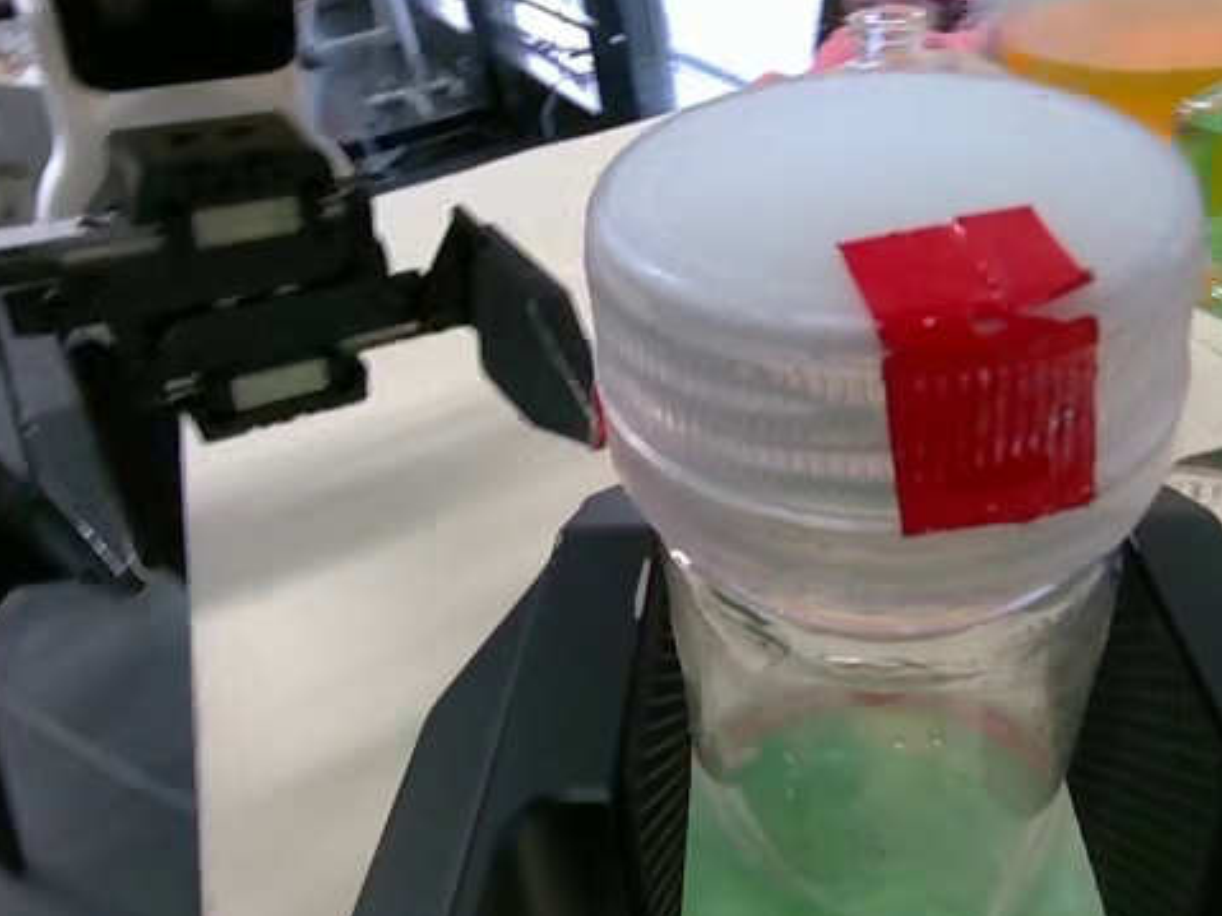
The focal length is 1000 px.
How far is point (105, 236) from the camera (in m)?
0.172
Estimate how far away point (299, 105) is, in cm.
19.6
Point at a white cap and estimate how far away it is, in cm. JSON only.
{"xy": [743, 394], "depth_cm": 5.6}
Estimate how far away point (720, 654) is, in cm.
7.2
